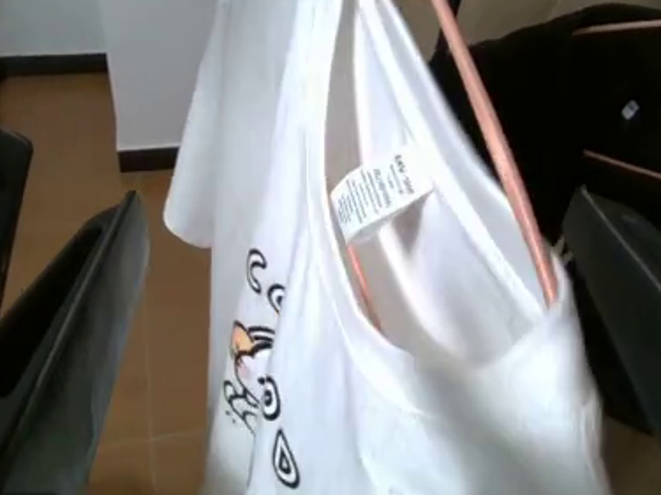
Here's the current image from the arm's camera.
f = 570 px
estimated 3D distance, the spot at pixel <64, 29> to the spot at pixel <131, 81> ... 0.71 m.
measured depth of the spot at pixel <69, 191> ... 1.81 m.
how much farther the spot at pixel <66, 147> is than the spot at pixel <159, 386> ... 0.63 m.
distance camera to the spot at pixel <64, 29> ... 2.21 m.
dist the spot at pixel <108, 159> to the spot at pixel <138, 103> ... 0.27 m.
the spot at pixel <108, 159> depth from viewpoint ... 1.97 m.
